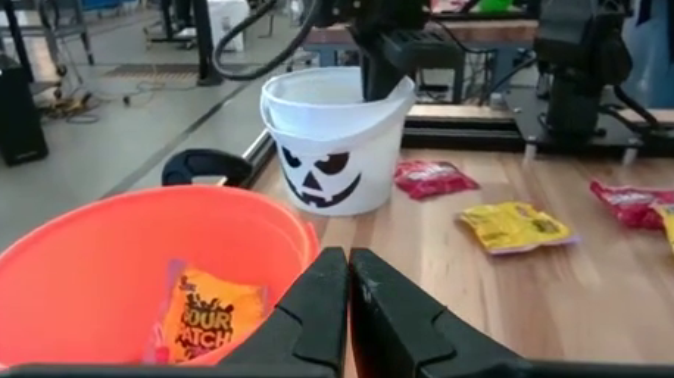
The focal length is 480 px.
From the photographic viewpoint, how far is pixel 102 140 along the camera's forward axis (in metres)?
3.06

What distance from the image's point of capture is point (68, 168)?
269.1cm

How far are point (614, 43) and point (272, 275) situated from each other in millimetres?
463

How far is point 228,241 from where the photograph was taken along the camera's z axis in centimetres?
27.5

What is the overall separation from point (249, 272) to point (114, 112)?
12.395 ft

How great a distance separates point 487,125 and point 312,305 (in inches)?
24.20

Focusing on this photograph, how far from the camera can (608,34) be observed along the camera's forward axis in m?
0.52

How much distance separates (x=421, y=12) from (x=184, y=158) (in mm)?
277

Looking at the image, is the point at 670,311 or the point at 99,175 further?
the point at 99,175

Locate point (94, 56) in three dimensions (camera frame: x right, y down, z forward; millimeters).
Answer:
(-2635, -1439, 4998)

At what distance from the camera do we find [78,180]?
254.8 centimetres

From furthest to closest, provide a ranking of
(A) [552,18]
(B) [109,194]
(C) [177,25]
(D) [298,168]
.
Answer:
(C) [177,25]
(B) [109,194]
(A) [552,18]
(D) [298,168]

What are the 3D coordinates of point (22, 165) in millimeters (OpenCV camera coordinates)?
(-1901, -142, 2745)

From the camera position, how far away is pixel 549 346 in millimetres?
316

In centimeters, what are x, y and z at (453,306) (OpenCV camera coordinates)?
(8.4, 8.6, 35.2)

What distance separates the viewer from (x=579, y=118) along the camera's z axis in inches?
22.56

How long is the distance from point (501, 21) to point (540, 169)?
1.15 metres

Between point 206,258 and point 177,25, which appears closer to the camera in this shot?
point 206,258

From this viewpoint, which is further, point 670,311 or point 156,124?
point 156,124

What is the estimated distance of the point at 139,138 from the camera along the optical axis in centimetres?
307.6

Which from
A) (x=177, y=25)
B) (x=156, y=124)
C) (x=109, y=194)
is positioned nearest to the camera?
(x=109, y=194)

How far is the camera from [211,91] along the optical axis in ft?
13.17

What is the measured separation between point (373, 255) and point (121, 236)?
210 millimetres
